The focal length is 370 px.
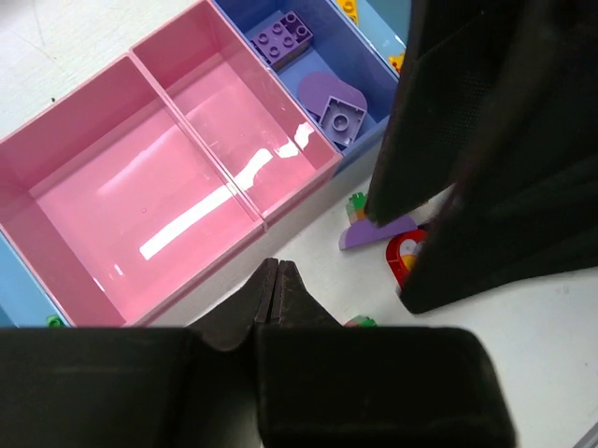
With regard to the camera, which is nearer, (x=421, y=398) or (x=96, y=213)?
(x=421, y=398)

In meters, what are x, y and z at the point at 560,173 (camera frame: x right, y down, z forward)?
(0.057, -0.012, 0.078)

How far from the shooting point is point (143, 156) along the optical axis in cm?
33.4

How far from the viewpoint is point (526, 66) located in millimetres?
68

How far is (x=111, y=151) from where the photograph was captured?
0.334 meters

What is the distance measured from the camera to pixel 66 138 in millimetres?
305

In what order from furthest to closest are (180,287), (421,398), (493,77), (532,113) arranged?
(180,287), (493,77), (532,113), (421,398)

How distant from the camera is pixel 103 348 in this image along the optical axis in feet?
0.109

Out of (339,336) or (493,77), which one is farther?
(493,77)

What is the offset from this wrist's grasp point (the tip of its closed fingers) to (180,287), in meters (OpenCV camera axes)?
(-0.073, 0.025, 0.108)

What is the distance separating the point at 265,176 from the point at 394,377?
1.027 feet

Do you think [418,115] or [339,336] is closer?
[339,336]

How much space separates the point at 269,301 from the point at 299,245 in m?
0.236

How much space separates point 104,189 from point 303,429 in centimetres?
34.9

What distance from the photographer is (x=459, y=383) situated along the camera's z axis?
0.102ft

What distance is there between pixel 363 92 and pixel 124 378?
0.337 metres

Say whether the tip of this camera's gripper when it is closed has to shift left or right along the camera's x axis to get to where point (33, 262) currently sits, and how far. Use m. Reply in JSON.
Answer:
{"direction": "left", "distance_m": 0.179}

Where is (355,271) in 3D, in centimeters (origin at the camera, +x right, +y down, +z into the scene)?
(5.8, 4.0, 33.3)

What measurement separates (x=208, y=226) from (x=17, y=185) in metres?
0.166

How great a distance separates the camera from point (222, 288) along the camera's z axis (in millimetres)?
327

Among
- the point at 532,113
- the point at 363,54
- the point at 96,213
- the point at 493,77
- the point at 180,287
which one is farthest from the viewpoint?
the point at 96,213

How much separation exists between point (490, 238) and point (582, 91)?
0.036m

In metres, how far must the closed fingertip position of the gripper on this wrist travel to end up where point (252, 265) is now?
0.184

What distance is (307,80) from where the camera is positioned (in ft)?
1.038

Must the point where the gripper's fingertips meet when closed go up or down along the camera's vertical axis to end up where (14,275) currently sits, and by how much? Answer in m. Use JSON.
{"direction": "down", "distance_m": 0.026}

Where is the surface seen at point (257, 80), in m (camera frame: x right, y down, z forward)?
(-0.029, -0.125, 0.310)

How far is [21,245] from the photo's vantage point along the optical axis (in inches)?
10.27
